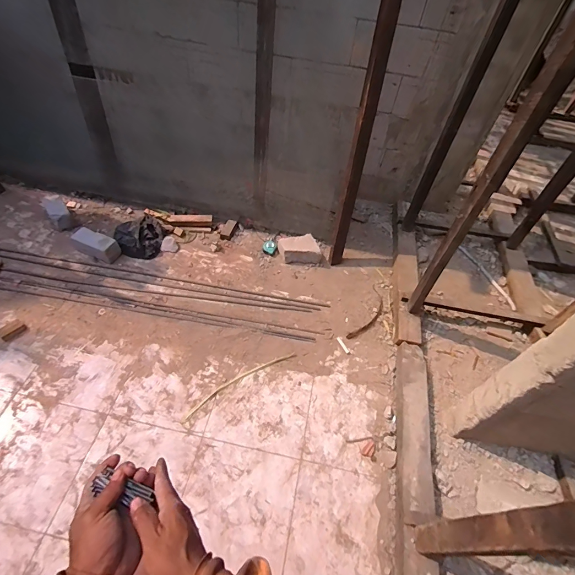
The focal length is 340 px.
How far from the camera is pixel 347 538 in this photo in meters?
1.213

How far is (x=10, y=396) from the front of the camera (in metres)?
1.501

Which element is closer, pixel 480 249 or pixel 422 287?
pixel 422 287

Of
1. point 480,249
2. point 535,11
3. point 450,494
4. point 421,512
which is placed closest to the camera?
point 421,512

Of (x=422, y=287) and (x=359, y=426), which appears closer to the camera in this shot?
(x=359, y=426)

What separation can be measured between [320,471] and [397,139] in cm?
194.6

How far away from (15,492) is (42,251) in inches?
54.54

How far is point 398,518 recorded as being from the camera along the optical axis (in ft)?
4.008

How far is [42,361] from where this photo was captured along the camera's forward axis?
159.4 cm

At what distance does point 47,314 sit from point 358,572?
180.9 centimetres

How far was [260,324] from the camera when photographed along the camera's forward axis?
1.748 m

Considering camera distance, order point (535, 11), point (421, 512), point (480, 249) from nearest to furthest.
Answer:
1. point (421, 512)
2. point (535, 11)
3. point (480, 249)

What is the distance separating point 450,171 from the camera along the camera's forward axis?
2211mm

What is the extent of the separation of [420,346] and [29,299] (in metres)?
2.083

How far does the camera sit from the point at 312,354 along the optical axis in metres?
1.658

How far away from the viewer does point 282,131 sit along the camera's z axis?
2.058 m

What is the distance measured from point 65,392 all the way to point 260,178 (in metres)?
1.512

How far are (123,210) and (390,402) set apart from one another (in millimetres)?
2018

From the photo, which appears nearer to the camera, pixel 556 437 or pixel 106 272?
pixel 556 437

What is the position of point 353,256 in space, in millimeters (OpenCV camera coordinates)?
(419, -196, 2122)

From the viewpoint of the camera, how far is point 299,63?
6.177 ft

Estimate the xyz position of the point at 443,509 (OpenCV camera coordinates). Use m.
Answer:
(0.597, 0.853, 1.290)

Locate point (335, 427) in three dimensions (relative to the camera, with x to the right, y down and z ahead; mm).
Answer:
(204, 598, 1441)
